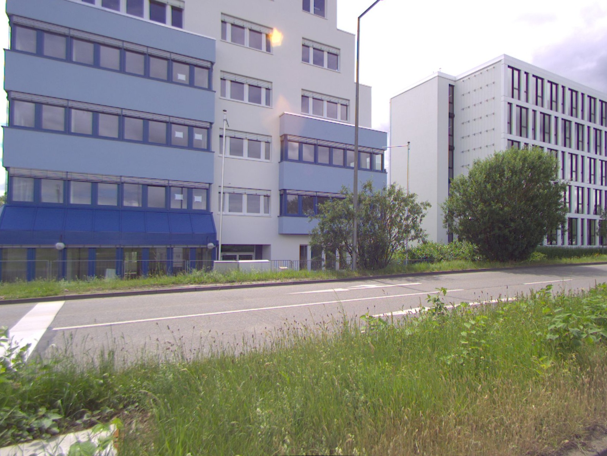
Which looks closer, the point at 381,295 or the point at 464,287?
the point at 381,295

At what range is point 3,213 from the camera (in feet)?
60.8

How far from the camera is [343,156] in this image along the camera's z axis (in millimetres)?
28155

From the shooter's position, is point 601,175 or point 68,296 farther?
point 601,175

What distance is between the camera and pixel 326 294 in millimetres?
9237

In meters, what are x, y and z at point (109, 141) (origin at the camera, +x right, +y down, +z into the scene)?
(-10.66, -4.52, 21.00)

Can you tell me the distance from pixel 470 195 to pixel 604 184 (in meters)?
39.5

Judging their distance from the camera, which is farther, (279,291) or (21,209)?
(21,209)

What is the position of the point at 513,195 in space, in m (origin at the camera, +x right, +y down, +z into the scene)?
(9.94, -1.50, 17.33)

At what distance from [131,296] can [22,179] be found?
15.0m

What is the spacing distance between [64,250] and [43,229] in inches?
51.0

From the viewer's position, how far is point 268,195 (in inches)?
1036

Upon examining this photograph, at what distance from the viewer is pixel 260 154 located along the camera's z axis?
26.2 meters

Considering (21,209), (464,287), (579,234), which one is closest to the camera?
(464,287)

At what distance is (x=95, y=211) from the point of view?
20475 millimetres

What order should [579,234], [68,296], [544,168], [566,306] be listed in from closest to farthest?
1. [566,306]
2. [68,296]
3. [544,168]
4. [579,234]

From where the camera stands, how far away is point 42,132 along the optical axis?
19.7 m

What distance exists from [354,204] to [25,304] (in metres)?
11.6

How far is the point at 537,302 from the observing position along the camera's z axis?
14.3 ft

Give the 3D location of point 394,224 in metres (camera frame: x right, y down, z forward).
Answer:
(4.10, -0.16, 16.68)

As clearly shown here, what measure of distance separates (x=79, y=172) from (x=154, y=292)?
47.0 ft

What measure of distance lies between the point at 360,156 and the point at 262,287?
70.8 feet

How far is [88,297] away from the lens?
9032 mm
